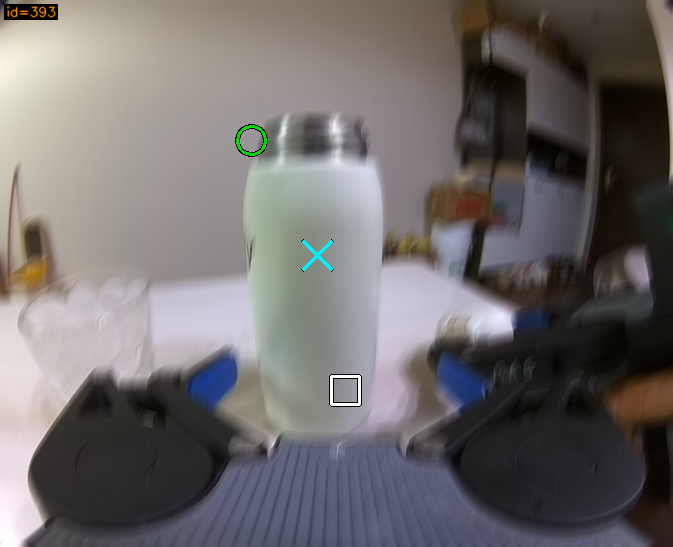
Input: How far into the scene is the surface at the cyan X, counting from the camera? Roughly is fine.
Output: approximately 13cm
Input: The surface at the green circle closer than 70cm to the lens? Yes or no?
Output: no
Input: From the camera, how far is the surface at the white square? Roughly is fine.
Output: approximately 16cm
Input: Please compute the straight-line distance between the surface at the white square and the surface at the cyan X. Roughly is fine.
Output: approximately 8cm
